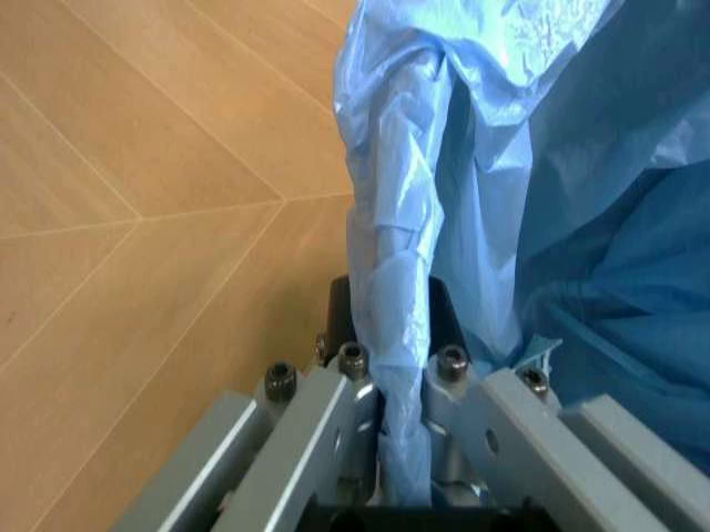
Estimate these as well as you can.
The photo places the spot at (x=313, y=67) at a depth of 0.61 metres.
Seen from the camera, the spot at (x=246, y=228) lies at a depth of 0.50 metres.
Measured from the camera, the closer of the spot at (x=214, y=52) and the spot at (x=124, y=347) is the spot at (x=124, y=347).
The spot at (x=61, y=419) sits 0.40 metres from the camera.
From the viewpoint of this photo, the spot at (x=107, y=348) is 0.43 metres away.
